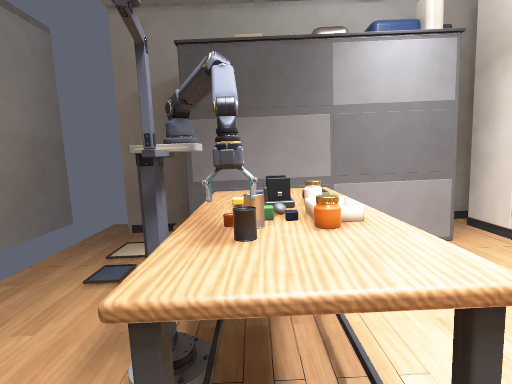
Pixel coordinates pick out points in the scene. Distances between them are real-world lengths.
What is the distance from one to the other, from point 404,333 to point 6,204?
4.084 m

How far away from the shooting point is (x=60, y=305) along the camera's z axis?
1.975m

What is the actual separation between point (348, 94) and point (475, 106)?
1.658 meters

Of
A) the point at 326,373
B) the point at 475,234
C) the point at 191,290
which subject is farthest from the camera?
the point at 475,234

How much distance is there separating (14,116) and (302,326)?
13.200ft

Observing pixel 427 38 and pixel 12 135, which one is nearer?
pixel 427 38

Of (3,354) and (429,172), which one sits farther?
(429,172)

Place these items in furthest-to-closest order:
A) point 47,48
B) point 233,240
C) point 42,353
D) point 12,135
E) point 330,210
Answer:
point 47,48, point 12,135, point 42,353, point 330,210, point 233,240

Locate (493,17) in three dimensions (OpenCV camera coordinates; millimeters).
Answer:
(2393, -1758, 3005)

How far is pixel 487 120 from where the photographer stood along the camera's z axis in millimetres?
3139

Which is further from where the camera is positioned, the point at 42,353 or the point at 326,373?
the point at 42,353

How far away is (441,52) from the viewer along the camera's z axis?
272.7 cm

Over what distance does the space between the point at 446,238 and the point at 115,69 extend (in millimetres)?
4130

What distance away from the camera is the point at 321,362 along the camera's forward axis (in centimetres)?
133.6

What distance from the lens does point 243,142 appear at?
9.230ft

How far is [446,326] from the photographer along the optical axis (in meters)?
1.562

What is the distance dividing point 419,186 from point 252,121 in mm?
1723

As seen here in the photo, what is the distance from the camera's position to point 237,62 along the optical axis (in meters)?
2.723

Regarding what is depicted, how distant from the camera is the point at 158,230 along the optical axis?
121.3 cm

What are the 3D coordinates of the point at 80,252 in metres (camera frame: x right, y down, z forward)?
(-1.832, 0.632, 3.114)

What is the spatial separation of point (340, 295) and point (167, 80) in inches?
146.39

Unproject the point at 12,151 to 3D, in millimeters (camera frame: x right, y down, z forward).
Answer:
(-2858, -475, 3501)

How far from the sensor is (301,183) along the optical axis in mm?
2868
